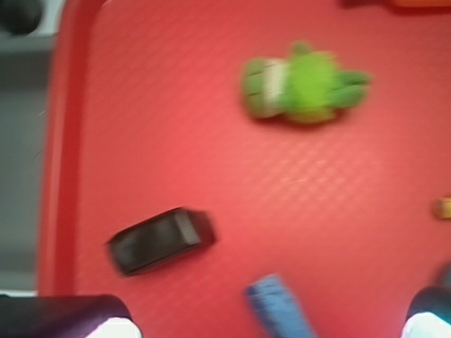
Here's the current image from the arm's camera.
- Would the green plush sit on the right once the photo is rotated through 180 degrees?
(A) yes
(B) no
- (B)
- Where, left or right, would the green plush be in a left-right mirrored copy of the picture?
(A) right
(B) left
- (B)
